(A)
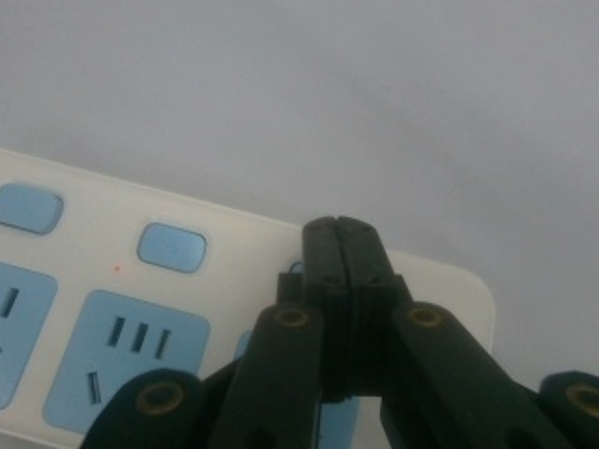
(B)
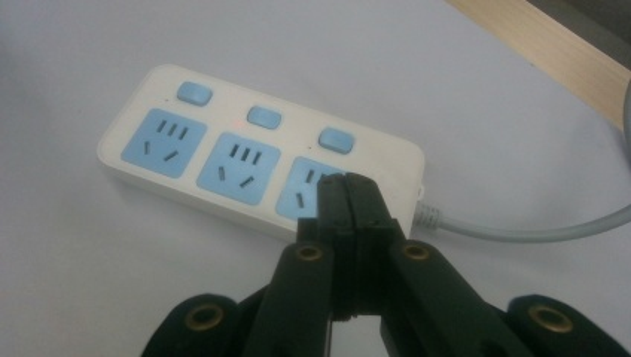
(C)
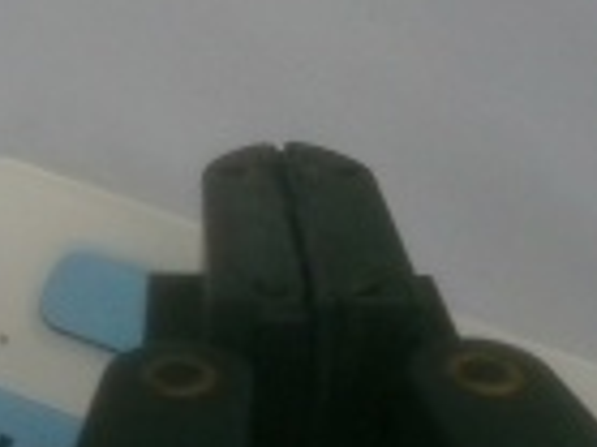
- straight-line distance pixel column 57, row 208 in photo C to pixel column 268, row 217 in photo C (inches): 2.0
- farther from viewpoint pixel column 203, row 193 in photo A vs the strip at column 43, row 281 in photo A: pixel column 203, row 193 in photo A
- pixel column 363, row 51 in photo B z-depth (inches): 9.6
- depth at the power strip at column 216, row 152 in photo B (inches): 6.7
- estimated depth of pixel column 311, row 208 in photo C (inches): 3.7
